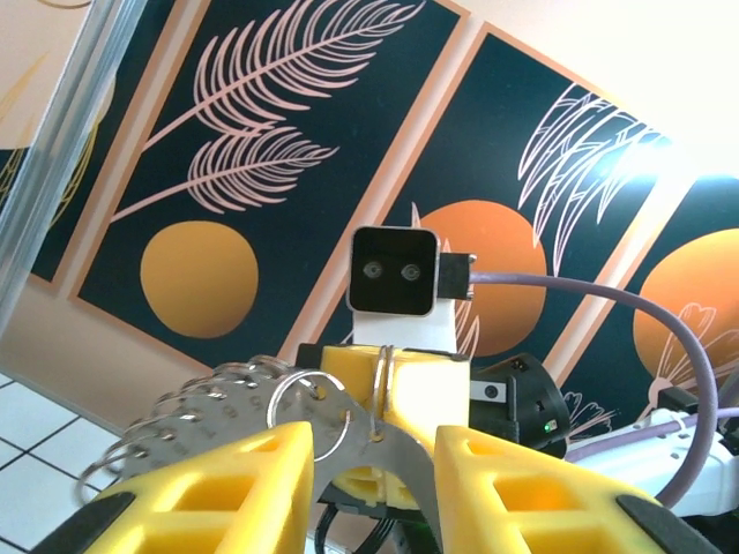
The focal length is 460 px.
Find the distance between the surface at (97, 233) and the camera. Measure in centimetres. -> 66.9 cm
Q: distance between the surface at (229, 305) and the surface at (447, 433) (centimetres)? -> 63.4 cm
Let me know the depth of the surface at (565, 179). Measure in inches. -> 24.9 in
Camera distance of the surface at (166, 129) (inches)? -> 25.3 in
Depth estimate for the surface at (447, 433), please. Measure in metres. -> 0.085 m
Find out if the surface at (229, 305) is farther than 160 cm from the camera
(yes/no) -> No
